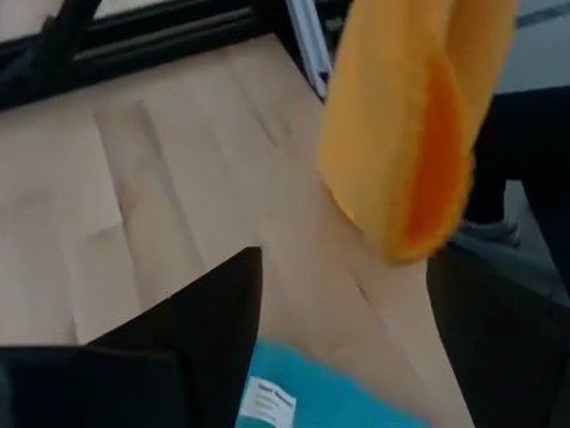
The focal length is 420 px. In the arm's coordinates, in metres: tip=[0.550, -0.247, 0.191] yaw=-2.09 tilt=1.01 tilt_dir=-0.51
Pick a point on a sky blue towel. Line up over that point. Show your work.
Sky blue towel: pixel (333, 404)
Going straight down, the gripper lands at: (335, 411)
Gap right in the picture ≈ -0.001 m
Gap up in the picture ≈ 0.004 m
Picture right, in the arm's axes = (cos(yaw), sin(yaw)) = (cos(-2.09), sin(-2.09)) = (-0.496, -0.868)
Picture up, in the arm's axes = (-sin(yaw), cos(yaw)) = (0.868, -0.496)
Move = gap right × picture right + gap up × picture up = -0.001 × (-0.496, -0.868) + 0.004 × (0.868, -0.496) = (0.004, -0.001) m
New position = tip + move = (0.550, -0.247) + (0.004, -0.001) = (0.554, -0.248) m
Length of the move = √(0.004² + (-0.001)²) = 0.004 m
Lined up before the move (within 0.02 m)? 0.004 < 0.02, so yes
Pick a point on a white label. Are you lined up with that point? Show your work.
White label: pixel (267, 406)
Going straight down, the gripper lands at: (335, 411)
Gap right in the picture ≈ -0.038 m
Gap up in the picture ≈ -0.001 m
Picture right, in the arm's axes = (cos(yaw), sin(yaw)) = (cos(-2.09), sin(-2.09)) = (-0.496, -0.868)
Picture up, in the arm's axes = (-sin(yaw), cos(yaw)) = (0.868, -0.496)
Move = gap right × picture right + gap up × picture up = -0.038 × (-0.496, -0.868) + (-0.001) × (0.868, -0.496) = (0.018, 0.033) m
New position = tip + move = (0.550, -0.247) + (0.018, 0.033) = (0.568, -0.214) m
Length of the move = √(0.018² + 0.033²) = 0.038 m
Lined up (within 0.02 m)? 0.038 ≥ 0.02, so no
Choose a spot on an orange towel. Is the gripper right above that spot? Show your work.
Orange towel: pixel (429, 30)
Going straight down, the gripper lands at: (335, 411)
Gap right in the picture ≈ 0.014 m
Gap up in the picture ≈ 0.026 m
Picture right, in the arm's axes = (cos(yaw), sin(yaw)) = (cos(-2.09), sin(-2.09)) = (-0.496, -0.868)
Picture up, in the arm's axes = (-sin(yaw), cos(yaw)) = (0.868, -0.496)
Move = gap right × picture right + gap up × picture up = 0.014 × (-0.496, -0.868) + 0.026 × (0.868, -0.496) = (0.016, -0.025) m
New position = tip + move = (0.550, -0.247) + (0.016, -0.025) = (0.566, -0.272) m
Length of the move = √(0.016² + (-0.025)²) = 0.030 m
Lined up (within 0.02 m)? 0.030 ≥ 0.02, so no
